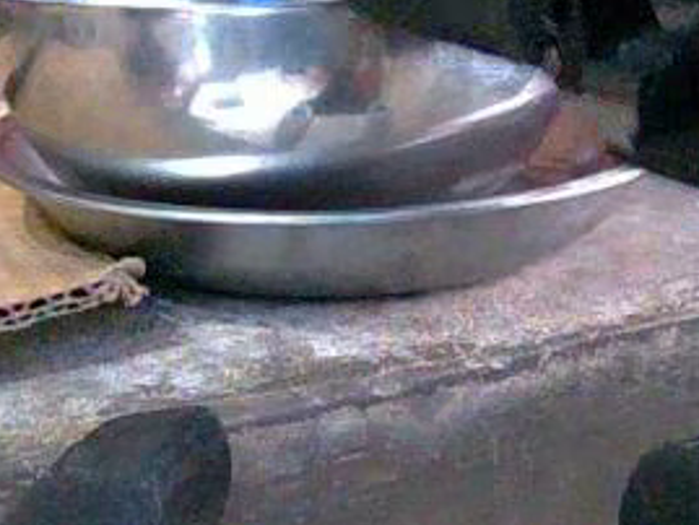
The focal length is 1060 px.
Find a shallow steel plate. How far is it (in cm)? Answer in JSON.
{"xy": [300, 235], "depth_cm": 20.7}
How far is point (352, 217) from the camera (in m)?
0.20
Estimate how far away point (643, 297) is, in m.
0.24
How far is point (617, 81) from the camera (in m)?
0.14
